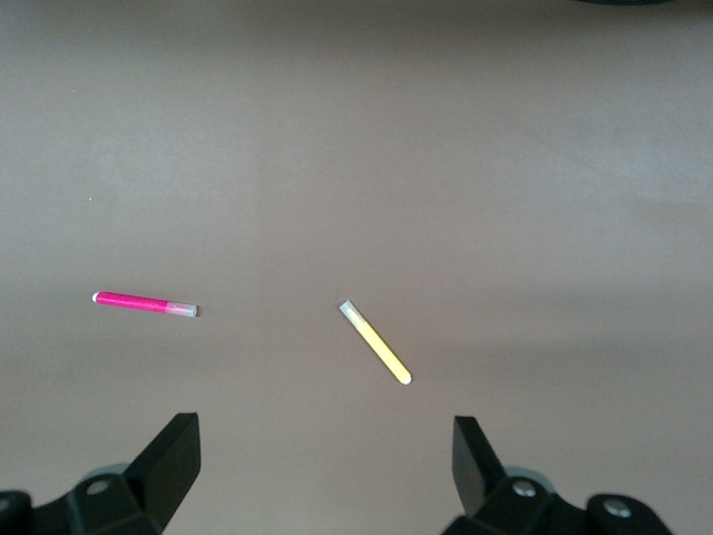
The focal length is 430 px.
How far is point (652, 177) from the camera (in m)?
0.52
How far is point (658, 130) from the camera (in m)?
0.52
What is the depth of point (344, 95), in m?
0.52
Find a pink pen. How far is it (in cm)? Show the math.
Position in the image: (103, 298)
Edge pixels: (92, 296), (196, 311)
Size in the image = sqrt((196 - 92)^2 + (311 - 296)^2) = 105 px
True size: about 13.8 cm
Depth = focal length * true size / size in the image = 430 * 13.8 / 105 = 56.5 cm
